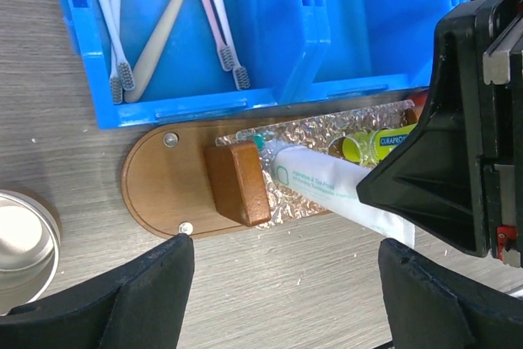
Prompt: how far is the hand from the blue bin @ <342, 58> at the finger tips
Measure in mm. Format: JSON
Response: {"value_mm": 307}

